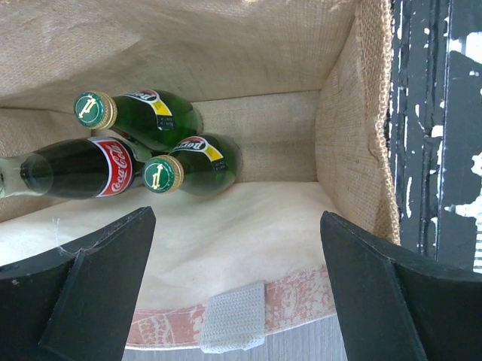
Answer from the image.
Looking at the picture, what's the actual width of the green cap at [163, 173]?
2.8 cm
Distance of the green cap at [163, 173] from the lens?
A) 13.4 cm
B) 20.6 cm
B
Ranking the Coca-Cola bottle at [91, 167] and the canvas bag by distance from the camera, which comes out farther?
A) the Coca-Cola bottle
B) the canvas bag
B
